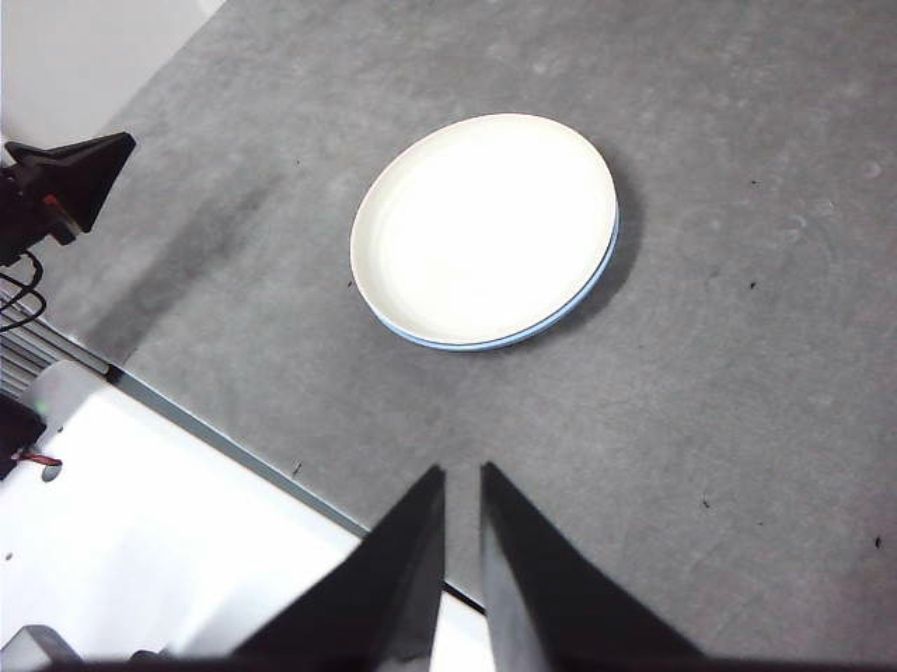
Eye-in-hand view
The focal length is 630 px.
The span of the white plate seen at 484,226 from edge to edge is 200mm.
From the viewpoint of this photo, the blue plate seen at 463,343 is 420mm away.
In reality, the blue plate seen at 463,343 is 200mm wide.
